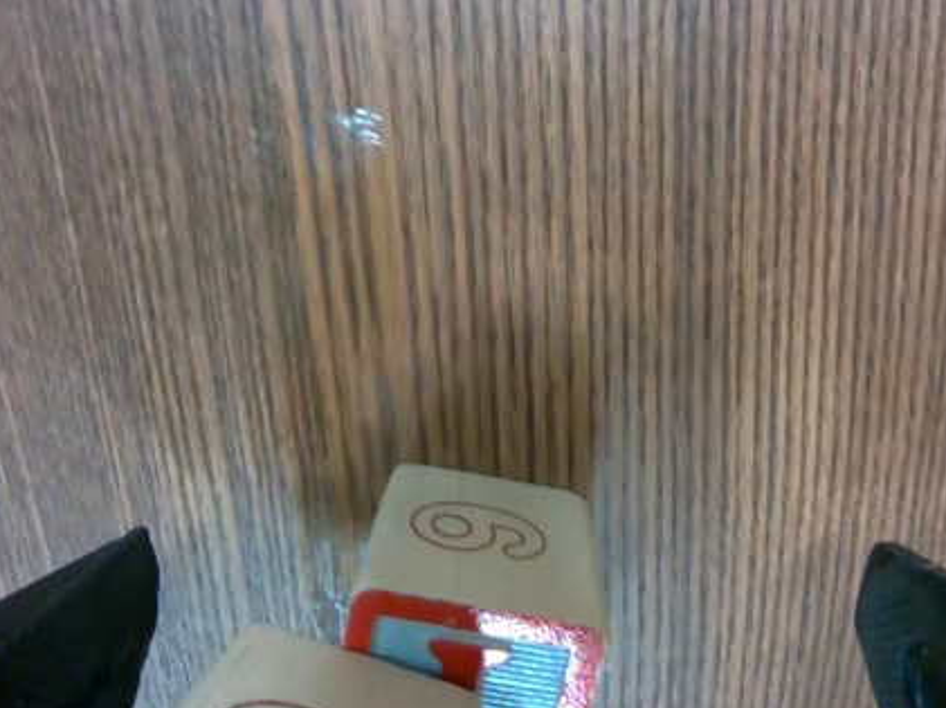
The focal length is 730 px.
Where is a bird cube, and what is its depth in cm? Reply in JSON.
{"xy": [481, 612], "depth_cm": 7.9}
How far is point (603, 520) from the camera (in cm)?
11.1
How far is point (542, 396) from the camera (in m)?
0.105
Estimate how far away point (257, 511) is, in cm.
11.1
